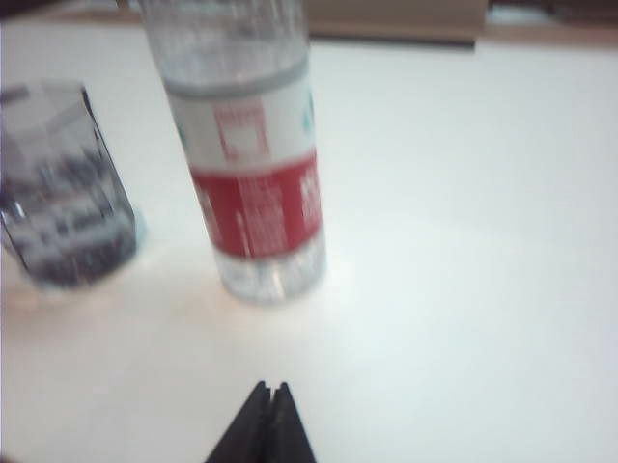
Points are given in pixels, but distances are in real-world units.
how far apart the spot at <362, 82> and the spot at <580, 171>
Measured point to point, the spot at <362, 82> and the spot at <580, 171> are 9.5 inches apart.

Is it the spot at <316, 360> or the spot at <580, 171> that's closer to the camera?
Between the spot at <316, 360> and the spot at <580, 171>, the one more in the foreground is the spot at <316, 360>.

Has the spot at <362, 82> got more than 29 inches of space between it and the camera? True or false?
False

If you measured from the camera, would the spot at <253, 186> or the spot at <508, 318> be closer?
Comparing the spot at <253, 186> and the spot at <508, 318>, the smaller distance from the camera belongs to the spot at <253, 186>.

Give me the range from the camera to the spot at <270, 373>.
Looking through the camera, the spot at <270, 373> is about 8.2 inches away.

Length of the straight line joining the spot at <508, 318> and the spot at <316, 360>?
The direct distance between the spot at <508, 318> and the spot at <316, 360> works out to 3.9 inches.

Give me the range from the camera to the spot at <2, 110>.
The distance between the lens and the spot at <2, 110> is 9.7 inches.

